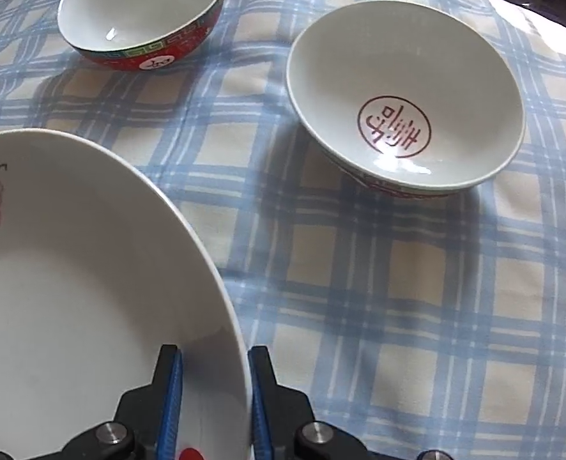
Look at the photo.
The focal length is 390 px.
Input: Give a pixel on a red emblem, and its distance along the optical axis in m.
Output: (403, 106), 0.208 meters
